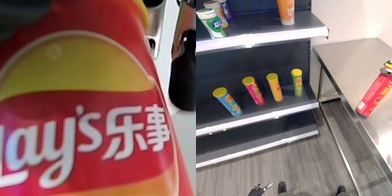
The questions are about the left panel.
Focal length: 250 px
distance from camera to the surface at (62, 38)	65 mm
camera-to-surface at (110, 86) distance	65 mm
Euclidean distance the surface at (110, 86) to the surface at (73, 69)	10 mm
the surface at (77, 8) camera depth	68 mm
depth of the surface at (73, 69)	64 mm
